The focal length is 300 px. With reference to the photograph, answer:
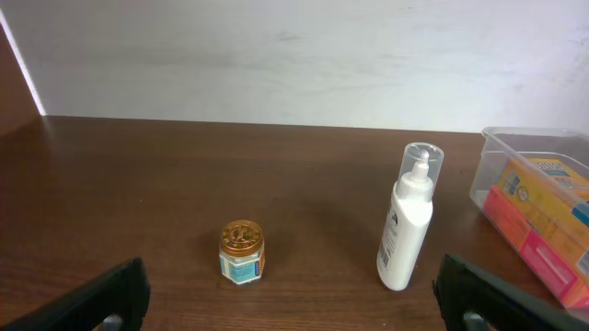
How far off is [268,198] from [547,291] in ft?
1.053

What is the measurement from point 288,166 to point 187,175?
0.158 meters

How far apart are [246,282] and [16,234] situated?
282 millimetres

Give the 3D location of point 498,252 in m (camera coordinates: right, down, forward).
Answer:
(0.228, 0.097, 0.334)

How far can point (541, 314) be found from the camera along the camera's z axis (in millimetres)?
61

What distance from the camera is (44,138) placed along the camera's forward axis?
21.78 inches

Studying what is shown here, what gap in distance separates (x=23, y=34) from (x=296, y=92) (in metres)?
0.525

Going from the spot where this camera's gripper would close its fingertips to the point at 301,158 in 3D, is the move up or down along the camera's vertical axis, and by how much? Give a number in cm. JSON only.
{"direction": "up", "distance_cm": 4.7}

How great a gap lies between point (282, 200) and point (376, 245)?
137mm

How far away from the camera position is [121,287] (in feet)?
0.270

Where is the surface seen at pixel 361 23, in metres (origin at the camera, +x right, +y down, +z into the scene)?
(0.115, -0.252, 0.524)

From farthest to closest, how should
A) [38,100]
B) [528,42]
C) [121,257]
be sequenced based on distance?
[38,100], [528,42], [121,257]

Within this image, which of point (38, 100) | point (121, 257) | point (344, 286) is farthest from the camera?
point (38, 100)

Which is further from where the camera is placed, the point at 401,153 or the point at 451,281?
the point at 401,153

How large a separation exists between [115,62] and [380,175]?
0.540 m

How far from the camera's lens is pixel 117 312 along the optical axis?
0.081 m

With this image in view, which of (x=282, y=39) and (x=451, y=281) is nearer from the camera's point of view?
(x=451, y=281)

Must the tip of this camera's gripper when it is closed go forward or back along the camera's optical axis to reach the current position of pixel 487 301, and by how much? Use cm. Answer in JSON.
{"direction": "back", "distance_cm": 2.1}

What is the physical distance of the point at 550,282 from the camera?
29.0cm

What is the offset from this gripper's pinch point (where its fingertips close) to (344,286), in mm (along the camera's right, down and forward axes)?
(49, 84, 196)

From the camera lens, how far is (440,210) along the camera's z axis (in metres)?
0.399

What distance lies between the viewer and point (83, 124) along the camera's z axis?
2.003 ft

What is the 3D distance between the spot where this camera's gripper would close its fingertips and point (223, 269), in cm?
21.5

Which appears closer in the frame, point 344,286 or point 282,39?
point 344,286

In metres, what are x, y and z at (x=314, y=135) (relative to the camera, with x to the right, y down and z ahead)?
(0.036, -0.060, 0.591)

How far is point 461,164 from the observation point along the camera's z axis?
1.667 feet

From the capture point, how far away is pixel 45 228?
1.153 ft
